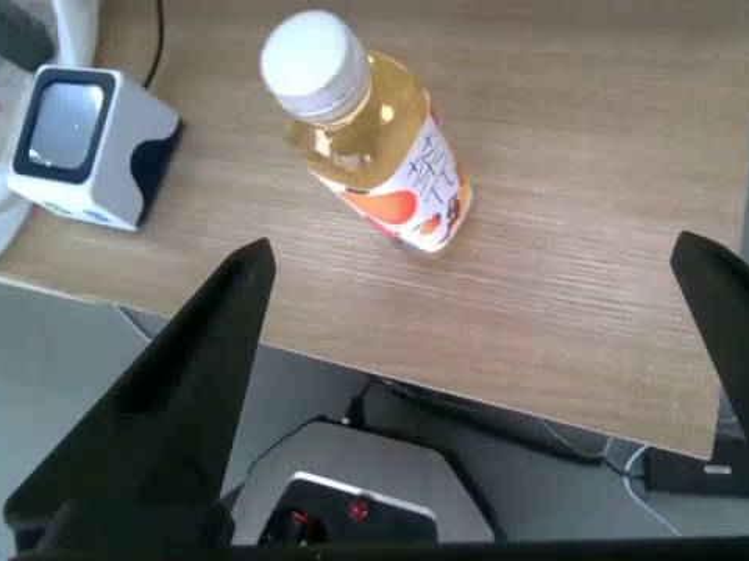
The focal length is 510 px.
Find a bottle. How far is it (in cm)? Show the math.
Location: (364, 134)
Edges: (321, 181), (414, 76)
Size in pixels = √((414 − 321)² + (181 − 76)²) = 140 px
True size ≈ 6.6 cm
Depth = focal length × true size / size in pixels = 510 × 6.6 / 140 = 24.0 cm
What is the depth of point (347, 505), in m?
0.858
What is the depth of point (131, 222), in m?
0.422
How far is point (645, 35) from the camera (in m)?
0.378
